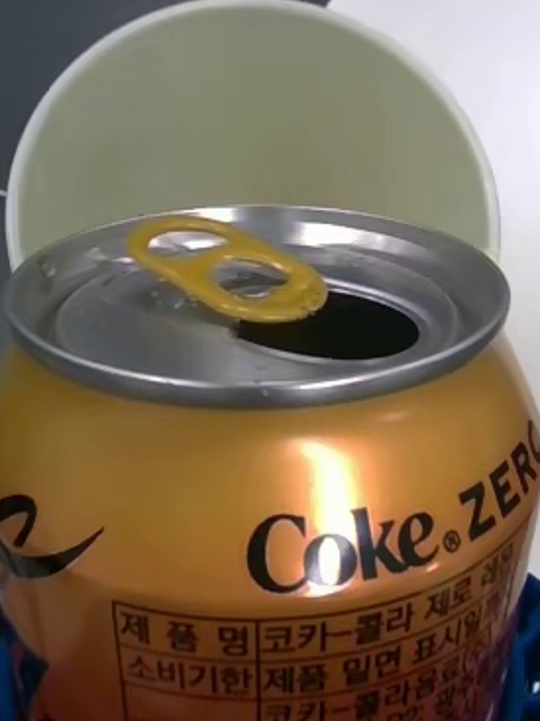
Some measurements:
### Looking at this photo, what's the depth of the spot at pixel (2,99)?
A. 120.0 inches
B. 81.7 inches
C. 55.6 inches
C. 55.6 inches

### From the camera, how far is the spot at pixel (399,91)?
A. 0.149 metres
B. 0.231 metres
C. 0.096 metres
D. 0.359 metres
D. 0.359 metres

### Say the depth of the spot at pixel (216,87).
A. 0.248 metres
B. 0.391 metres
B. 0.391 metres

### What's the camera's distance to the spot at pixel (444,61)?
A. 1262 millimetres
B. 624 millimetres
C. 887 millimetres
B. 624 millimetres

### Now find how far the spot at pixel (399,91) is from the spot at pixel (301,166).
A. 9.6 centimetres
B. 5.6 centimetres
A. 9.6 centimetres

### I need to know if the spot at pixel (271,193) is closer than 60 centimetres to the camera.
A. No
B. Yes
B. Yes

